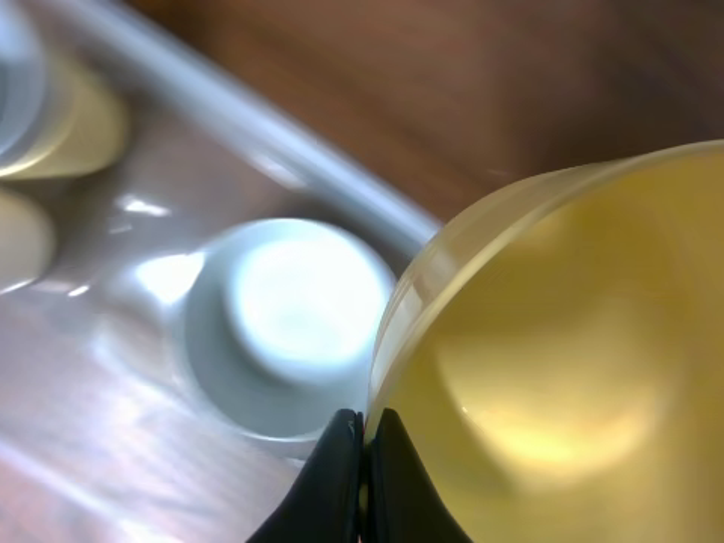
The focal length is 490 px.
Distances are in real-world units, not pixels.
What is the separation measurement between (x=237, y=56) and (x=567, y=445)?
27.9 cm

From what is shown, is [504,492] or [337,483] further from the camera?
[504,492]

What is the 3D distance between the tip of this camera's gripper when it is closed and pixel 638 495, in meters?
0.096

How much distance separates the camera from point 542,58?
0.311 meters

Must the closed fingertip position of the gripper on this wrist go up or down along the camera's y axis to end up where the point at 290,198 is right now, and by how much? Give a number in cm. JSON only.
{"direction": "up", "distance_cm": 8.0}

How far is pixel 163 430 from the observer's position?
312 millimetres

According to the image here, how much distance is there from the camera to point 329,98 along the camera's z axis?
0.305 meters

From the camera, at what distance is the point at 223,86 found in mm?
302

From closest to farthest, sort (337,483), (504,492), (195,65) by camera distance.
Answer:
(337,483) → (504,492) → (195,65)

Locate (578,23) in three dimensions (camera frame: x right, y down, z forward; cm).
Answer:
(13.9, -15.9, 31.1)

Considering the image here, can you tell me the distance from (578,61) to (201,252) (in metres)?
0.270

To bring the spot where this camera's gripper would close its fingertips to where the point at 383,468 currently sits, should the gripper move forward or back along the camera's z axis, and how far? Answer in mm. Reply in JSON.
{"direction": "back", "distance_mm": 26}

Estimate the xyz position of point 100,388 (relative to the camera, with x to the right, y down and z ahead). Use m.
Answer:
(-0.166, 0.074, 0.309)

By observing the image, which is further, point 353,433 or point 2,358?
point 2,358

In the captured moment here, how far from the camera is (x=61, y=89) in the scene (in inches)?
8.01

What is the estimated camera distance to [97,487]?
31.2 cm

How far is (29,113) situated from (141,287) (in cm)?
13.6

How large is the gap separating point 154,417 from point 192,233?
12.0cm

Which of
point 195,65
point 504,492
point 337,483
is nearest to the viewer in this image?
point 337,483

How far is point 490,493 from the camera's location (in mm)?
138

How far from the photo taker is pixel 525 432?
0.143 meters

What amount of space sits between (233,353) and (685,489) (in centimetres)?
24.7

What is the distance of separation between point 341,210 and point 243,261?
7.0 cm

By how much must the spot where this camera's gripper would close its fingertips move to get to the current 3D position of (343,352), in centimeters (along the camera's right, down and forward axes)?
(-1.2, 1.7, 22.0)

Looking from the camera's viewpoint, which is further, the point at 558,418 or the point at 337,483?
the point at 558,418

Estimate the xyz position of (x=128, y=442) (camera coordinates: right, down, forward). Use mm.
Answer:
(-149, 110, 312)

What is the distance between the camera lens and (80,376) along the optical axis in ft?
1.009
